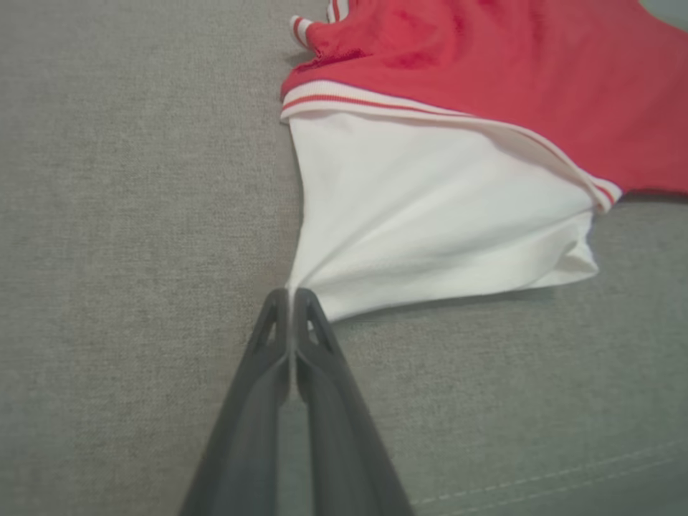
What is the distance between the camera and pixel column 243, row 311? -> 11.8 centimeters
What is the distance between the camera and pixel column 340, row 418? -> 6.4 centimeters
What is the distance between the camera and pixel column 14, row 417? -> 8.6 centimeters
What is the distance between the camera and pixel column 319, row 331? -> 8.7 centimeters
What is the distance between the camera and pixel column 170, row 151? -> 14.2 centimeters
